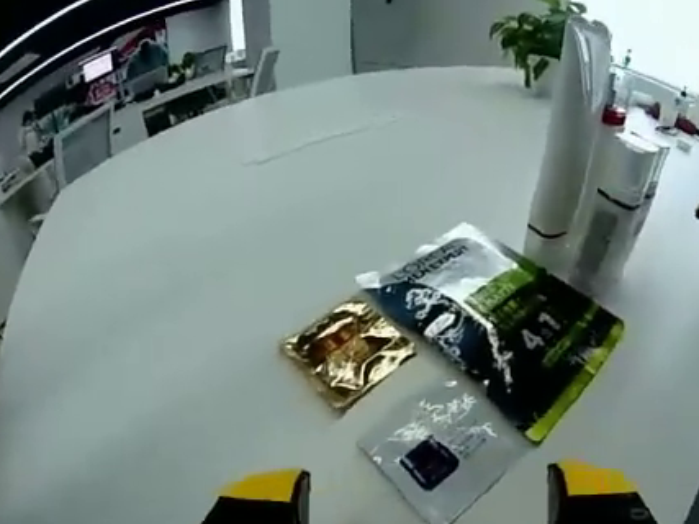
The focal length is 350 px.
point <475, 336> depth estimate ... 19.7 centimeters.
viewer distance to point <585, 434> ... 13.7 centimeters.
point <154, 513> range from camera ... 13.4 centimeters.
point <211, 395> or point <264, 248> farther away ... Point <264, 248>.
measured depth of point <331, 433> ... 16.6 centimeters.
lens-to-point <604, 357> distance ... 17.0 centimeters.
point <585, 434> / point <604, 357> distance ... 6.0 centimeters.
